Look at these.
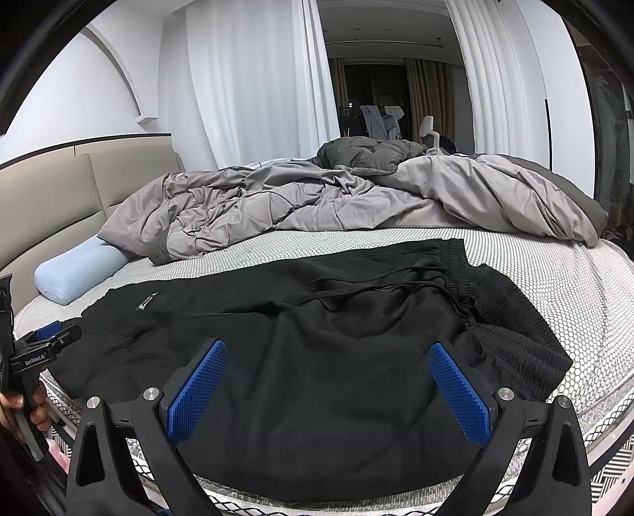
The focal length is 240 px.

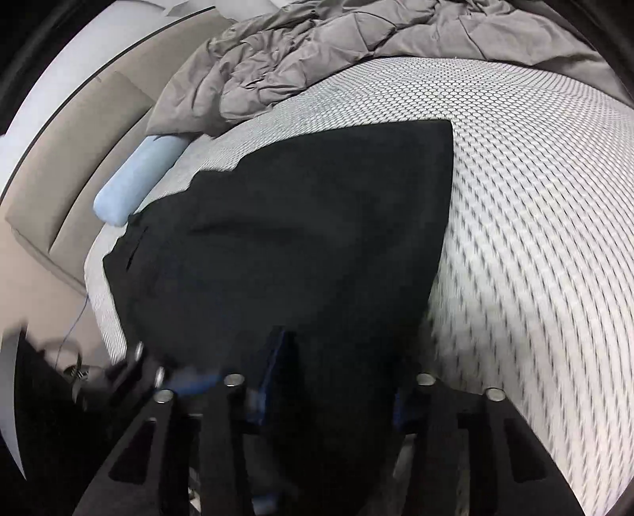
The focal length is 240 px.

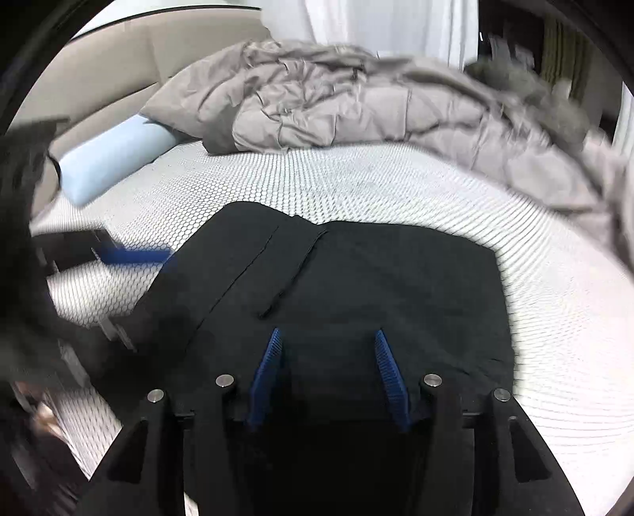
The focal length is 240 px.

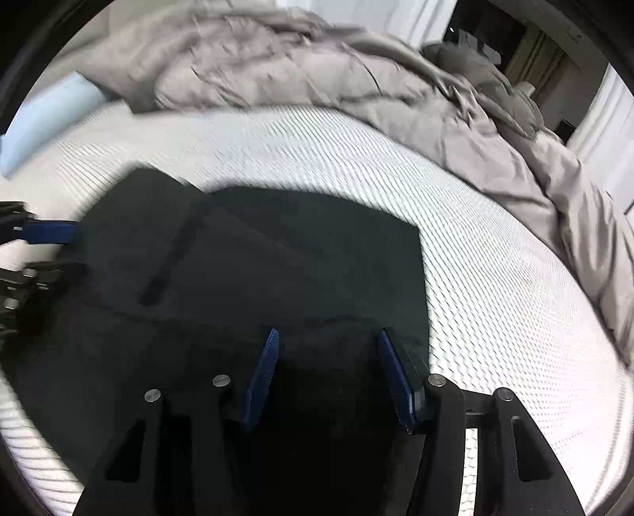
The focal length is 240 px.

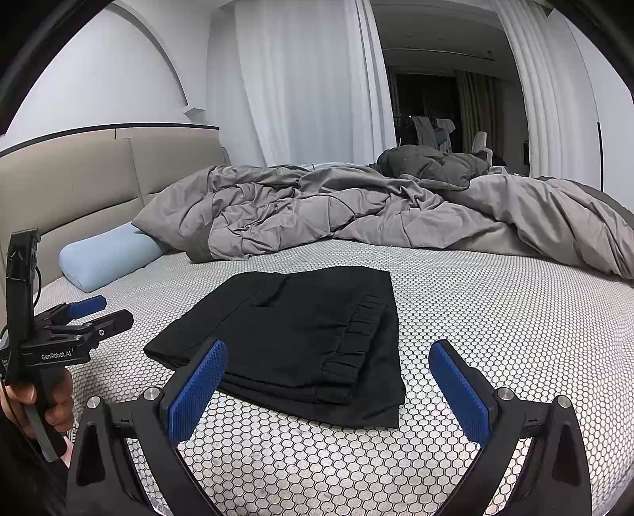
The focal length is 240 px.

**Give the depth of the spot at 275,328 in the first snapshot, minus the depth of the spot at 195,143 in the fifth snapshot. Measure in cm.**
-139.6 centimetres

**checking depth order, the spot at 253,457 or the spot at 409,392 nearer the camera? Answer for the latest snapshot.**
the spot at 253,457

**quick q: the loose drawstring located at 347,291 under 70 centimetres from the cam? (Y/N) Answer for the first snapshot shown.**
Y

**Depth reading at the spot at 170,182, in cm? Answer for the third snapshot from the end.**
44.2 centimetres

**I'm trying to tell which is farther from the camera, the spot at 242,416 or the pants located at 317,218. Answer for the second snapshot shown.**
the pants located at 317,218

